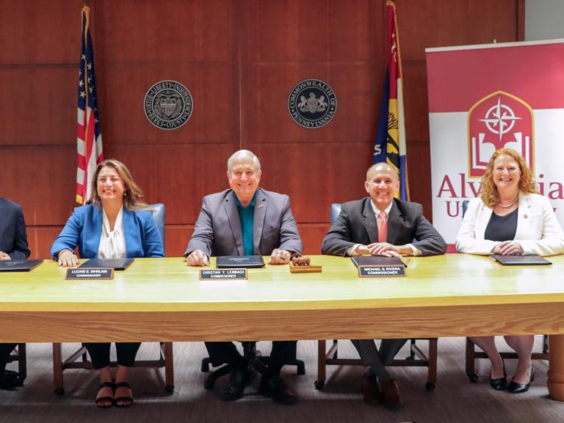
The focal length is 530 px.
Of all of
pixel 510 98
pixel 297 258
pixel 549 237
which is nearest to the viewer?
pixel 297 258

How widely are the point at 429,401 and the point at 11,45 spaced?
4083 mm

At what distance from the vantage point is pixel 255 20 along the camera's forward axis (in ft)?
14.3

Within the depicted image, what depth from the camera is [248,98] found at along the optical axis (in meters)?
4.39

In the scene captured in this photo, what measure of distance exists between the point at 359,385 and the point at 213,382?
758mm

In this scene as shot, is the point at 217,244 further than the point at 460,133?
No

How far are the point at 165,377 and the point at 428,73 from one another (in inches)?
116

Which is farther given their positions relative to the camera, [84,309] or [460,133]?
[460,133]

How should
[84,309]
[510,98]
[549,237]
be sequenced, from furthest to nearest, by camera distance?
1. [510,98]
2. [549,237]
3. [84,309]

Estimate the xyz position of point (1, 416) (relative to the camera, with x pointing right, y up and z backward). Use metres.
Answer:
(-1.29, -0.94, -2.37)

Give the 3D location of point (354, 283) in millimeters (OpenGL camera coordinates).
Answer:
(254, -255, -1873)

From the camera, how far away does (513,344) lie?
276cm

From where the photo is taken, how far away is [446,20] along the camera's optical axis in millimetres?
4444

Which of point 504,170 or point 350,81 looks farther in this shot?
point 350,81

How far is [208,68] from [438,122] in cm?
189

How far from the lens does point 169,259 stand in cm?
249

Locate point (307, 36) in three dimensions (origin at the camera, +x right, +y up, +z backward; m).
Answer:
(0.21, 1.45, -4.39)

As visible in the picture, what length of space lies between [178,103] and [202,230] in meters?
1.94

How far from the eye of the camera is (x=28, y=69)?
14.0ft

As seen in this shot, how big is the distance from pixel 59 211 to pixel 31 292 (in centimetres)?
286

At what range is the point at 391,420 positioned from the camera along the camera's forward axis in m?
2.37

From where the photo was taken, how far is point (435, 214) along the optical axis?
13.6 ft

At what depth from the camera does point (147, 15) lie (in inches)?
169
